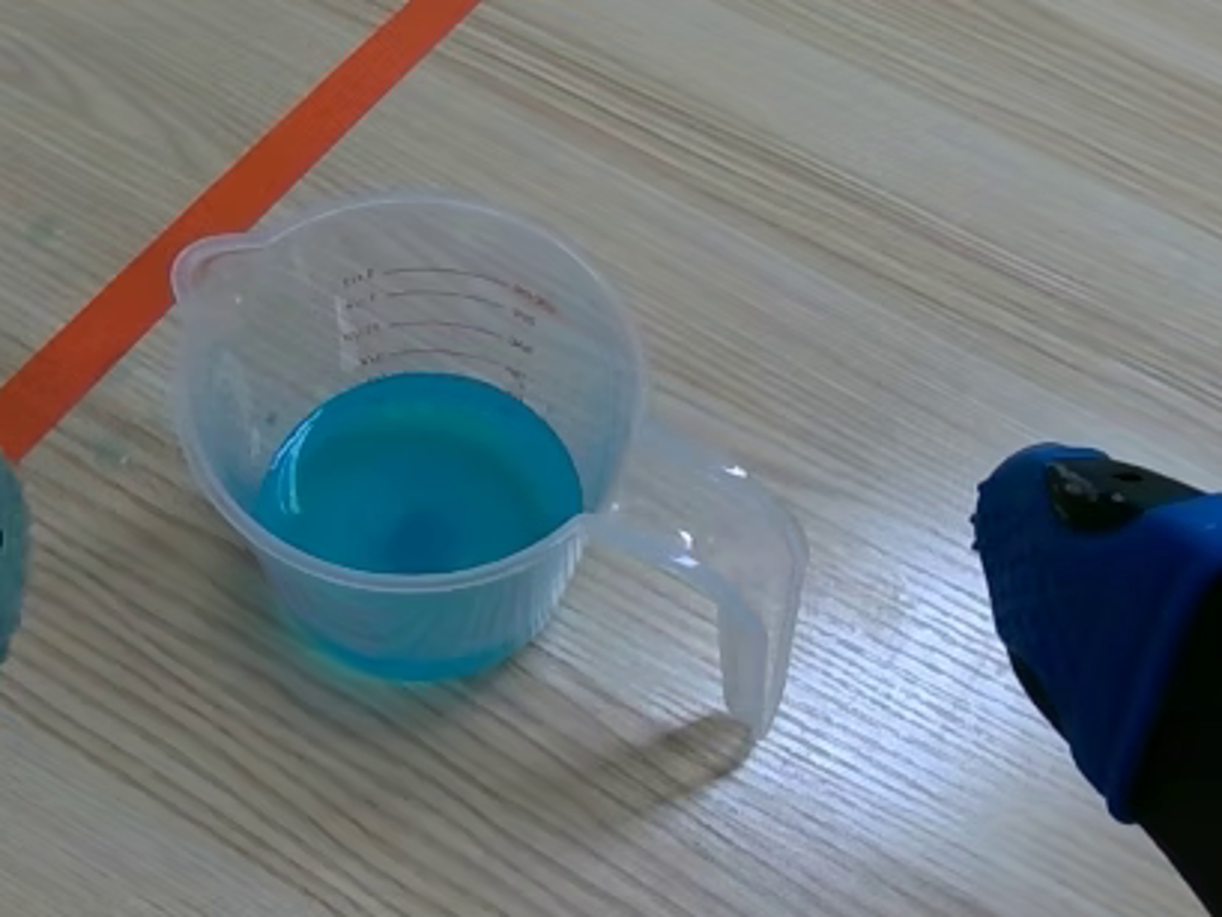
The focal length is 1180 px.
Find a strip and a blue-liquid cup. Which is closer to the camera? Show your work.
Strip: pixel (231, 204), depth ≈ 36.2 cm
Blue-liquid cup: pixel (333, 300), depth ≈ 27.0 cm
Compare the depths: 27.0 < 36.2
Closer: blue-liquid cup
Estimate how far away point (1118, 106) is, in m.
0.437
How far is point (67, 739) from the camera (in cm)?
27.8
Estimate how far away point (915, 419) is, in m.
0.355
